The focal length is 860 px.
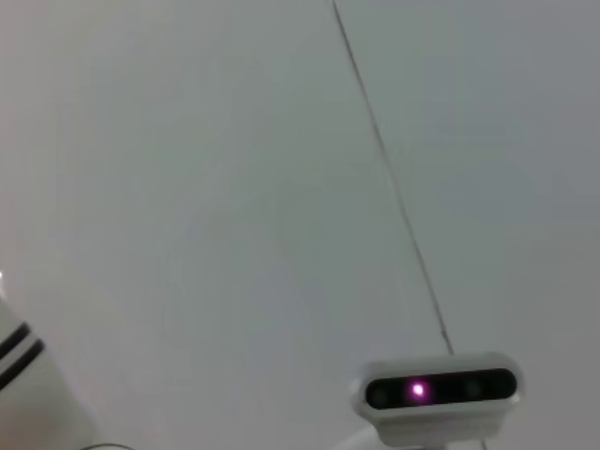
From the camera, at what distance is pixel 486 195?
2.810 feet

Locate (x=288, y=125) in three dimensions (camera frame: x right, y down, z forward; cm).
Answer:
(-1.2, -10.0, 87.3)

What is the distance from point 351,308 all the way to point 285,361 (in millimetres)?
83

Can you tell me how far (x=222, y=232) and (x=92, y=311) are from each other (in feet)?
0.492

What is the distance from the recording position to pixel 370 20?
0.871 meters

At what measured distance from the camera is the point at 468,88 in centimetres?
86.4

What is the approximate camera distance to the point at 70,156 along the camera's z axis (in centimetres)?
88.0

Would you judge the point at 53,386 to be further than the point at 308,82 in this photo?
No

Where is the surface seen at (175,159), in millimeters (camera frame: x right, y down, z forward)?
(-125, -66, 877)

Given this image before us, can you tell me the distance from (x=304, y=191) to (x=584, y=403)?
34.1cm

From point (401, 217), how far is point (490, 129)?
0.410ft

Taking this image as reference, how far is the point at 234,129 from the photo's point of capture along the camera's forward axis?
87.6 cm

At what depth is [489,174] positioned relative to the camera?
85.8 cm

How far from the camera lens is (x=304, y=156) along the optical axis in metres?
0.870

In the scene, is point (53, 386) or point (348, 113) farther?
point (348, 113)

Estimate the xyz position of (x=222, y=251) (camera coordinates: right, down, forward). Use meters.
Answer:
(-0.077, 0.026, 0.868)

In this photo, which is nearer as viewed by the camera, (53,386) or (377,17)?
(53,386)

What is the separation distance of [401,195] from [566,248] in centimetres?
17.0

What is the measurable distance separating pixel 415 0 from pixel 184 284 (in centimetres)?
36.8

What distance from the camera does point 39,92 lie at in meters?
0.878

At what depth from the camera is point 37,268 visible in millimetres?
874
